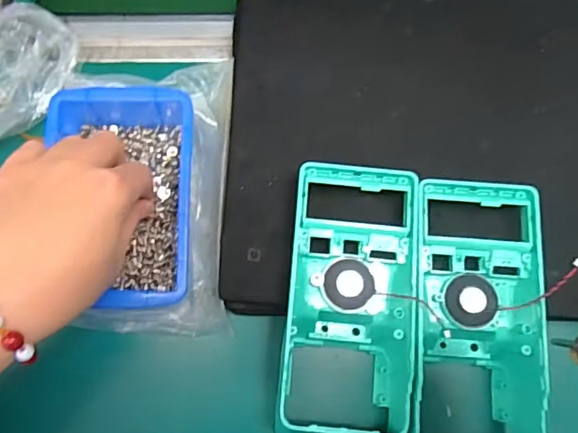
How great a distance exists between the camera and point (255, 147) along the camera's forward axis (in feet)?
1.189

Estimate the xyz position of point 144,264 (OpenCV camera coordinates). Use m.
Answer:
(-0.104, 0.034, 0.351)

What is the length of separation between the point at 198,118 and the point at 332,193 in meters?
0.116

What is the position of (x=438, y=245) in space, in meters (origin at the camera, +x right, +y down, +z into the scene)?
(0.098, 0.019, 0.339)

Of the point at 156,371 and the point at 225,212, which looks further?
the point at 156,371

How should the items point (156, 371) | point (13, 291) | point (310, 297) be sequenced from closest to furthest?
1. point (13, 291)
2. point (310, 297)
3. point (156, 371)

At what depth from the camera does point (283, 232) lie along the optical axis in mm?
343

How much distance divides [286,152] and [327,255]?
0.082 metres

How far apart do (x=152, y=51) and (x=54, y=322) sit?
0.251 m

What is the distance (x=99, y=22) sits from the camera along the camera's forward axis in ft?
1.349

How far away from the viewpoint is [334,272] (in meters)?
0.337

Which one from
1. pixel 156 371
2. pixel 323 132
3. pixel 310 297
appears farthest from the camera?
pixel 156 371

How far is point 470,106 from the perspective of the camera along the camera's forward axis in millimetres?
391

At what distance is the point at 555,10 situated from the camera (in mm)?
397

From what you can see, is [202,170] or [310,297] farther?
[202,170]

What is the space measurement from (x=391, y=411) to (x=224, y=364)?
8.91 inches

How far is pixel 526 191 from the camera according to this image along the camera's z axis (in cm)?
34.9

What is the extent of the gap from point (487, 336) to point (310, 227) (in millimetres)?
141

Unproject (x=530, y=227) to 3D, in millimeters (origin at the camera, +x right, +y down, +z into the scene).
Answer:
(157, 7, 343)

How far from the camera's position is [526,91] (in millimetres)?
388

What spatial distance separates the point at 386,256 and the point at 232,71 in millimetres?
180

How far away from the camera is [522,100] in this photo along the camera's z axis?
1.272 ft
